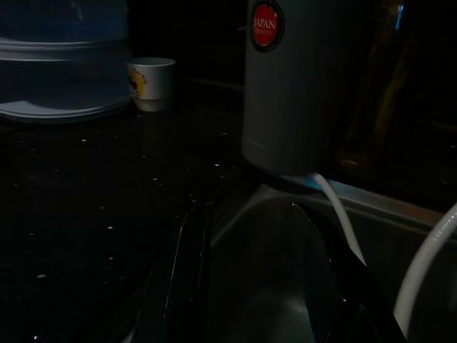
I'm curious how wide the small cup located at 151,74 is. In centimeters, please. The span of the small cup located at 151,74 from edge to edge is 7.1 centimeters.
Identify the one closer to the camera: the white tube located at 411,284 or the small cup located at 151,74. The white tube located at 411,284 and the small cup located at 151,74 differ in depth, and the closer of them is the white tube.
